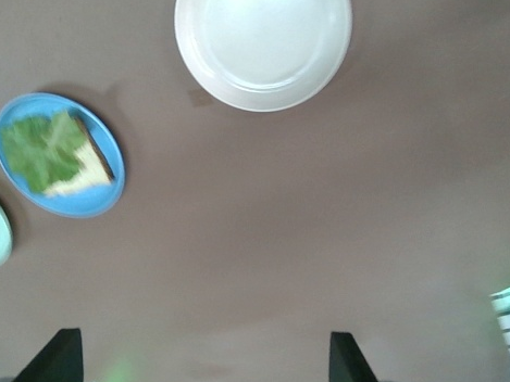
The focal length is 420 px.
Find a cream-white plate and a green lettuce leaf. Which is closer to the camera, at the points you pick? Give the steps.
Cream-white plate: pixel (264, 17), depth ≈ 48.8 cm
Green lettuce leaf: pixel (40, 144), depth ≈ 60.0 cm
Depths: 48.8 < 60.0
Closer: cream-white plate
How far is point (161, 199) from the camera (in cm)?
65.6
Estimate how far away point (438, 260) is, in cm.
63.2
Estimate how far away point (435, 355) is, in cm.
73.6
